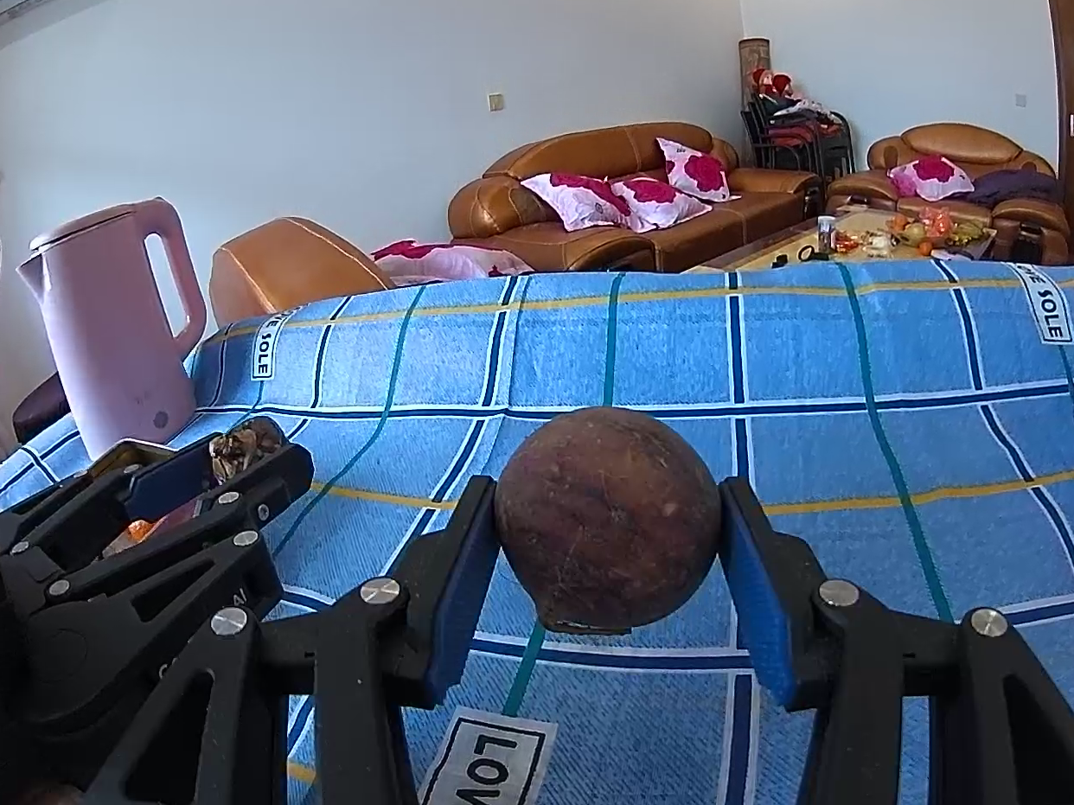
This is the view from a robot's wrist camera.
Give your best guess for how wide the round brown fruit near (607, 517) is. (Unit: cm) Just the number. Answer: 4.4
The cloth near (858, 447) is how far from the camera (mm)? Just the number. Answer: 253
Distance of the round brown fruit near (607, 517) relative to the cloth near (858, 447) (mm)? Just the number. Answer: 208
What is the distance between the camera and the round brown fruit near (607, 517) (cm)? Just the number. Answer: 9.3
